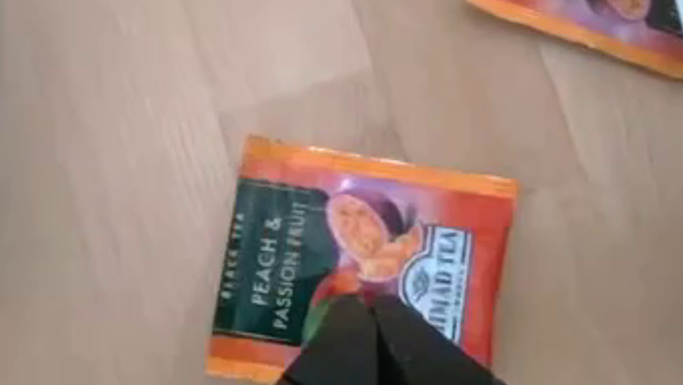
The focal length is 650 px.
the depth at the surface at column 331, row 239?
0.178 m, roughly.
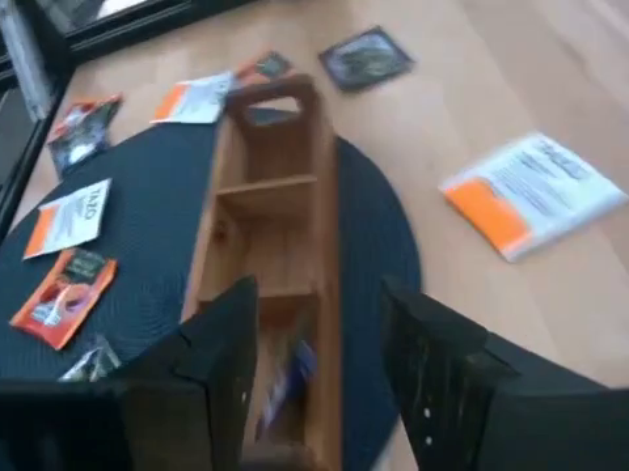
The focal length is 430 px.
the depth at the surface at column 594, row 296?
0.236 m, roughly.
